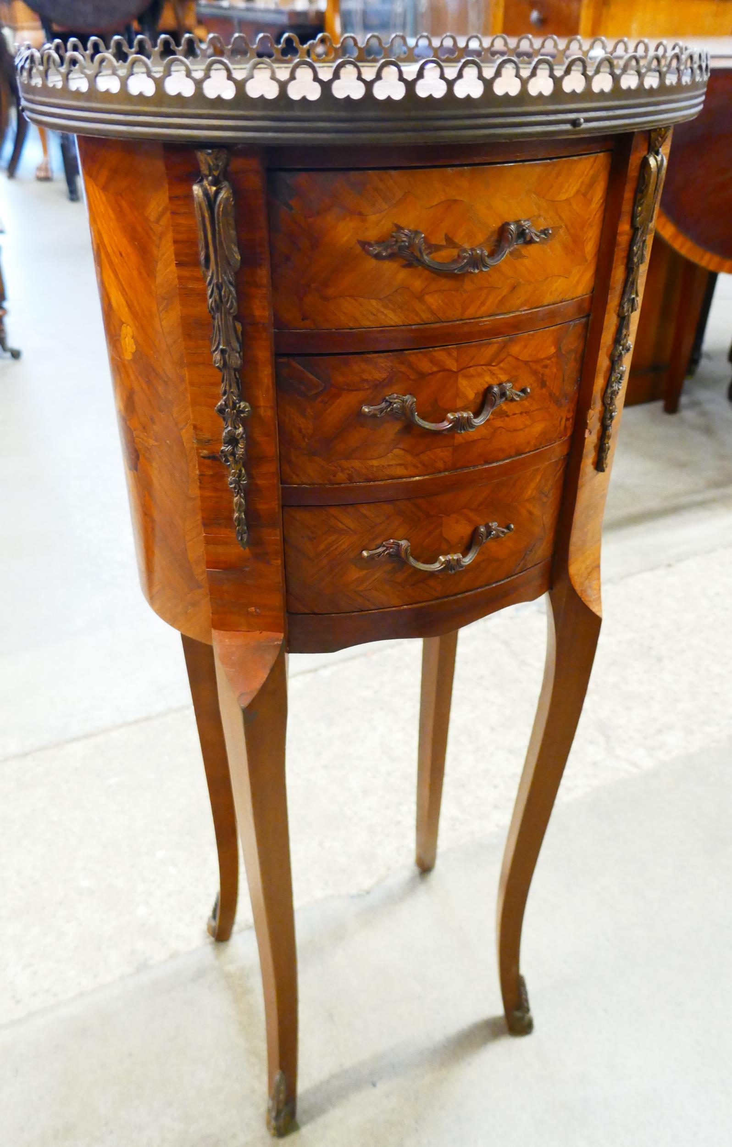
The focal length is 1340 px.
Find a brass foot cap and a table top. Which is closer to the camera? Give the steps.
Brass foot cap: pixel (280, 1108), depth ≈ 105.3 cm
Table top: pixel (363, 87), depth ≈ 70.9 cm
Comparison: 70.9 < 105.3
Closer: table top
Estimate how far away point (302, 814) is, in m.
1.379
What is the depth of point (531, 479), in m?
0.903
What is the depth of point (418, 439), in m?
0.836
